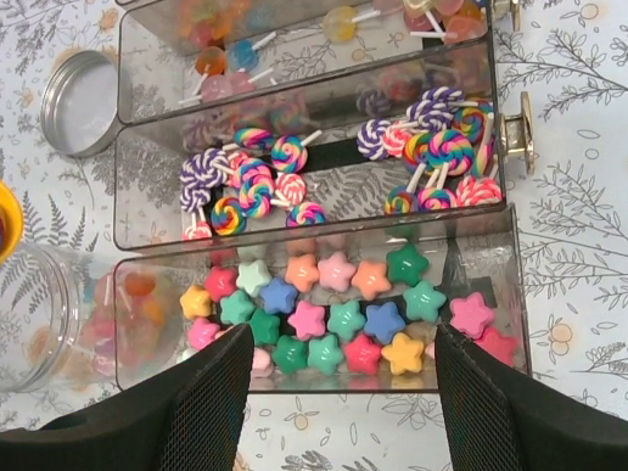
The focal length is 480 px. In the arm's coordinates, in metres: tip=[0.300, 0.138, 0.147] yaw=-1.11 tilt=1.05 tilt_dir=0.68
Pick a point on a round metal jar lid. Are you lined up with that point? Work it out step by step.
Round metal jar lid: at (80, 123)
Going straight down, the gripper lands at: (426, 336)
Offset right in the picture ≈ -0.285 m
Offset up in the picture ≈ 0.173 m
Picture right, in the arm's axes = (cos(yaw), sin(yaw)) = (cos(-1.11), sin(-1.11)) = (0.445, -0.896)
Picture up, in the arm's axes = (-sin(yaw), cos(yaw)) = (0.896, 0.445)
Move = offset right * picture right + offset up * picture up = -0.285 * (0.445, -0.896) + 0.173 * (0.896, 0.445) = (0.028, 0.332) m
New position = tip + move = (0.300, 0.138) + (0.028, 0.332) = (0.328, 0.470) m
Length of the move = sqrt(0.028^2 + 0.332^2) = 0.333 m
Lined up (within 0.02 m)? 0.333 >= 0.02, so no
